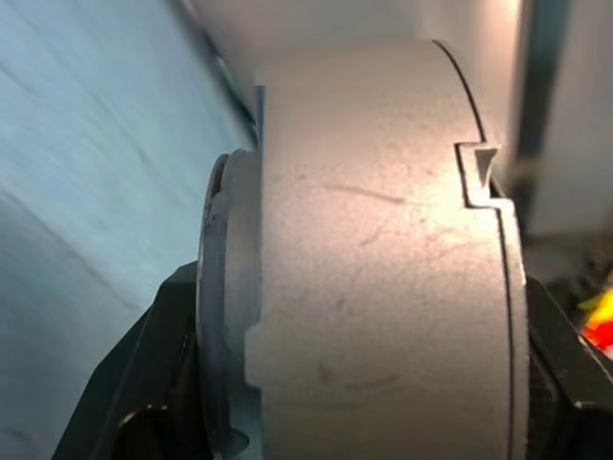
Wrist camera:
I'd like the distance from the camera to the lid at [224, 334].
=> 6.7 centimeters.
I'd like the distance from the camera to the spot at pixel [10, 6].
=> 14.9 centimeters.
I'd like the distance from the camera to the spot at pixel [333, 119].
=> 6.8 centimeters.
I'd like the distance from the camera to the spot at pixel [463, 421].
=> 5.9 centimeters.
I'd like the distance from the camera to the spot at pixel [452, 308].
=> 6.0 centimeters.
